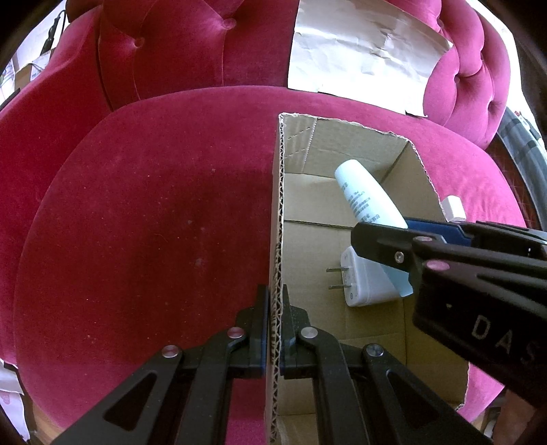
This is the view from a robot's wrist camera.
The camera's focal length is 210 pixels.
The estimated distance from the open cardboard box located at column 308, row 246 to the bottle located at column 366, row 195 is 7 centimetres.
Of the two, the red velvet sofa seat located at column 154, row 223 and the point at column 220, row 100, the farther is the point at column 220, row 100.
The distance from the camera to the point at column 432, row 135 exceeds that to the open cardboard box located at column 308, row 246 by 12 centimetres.
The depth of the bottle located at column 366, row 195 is 11 centimetres.
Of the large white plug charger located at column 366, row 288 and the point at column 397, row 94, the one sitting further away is the point at column 397, row 94.
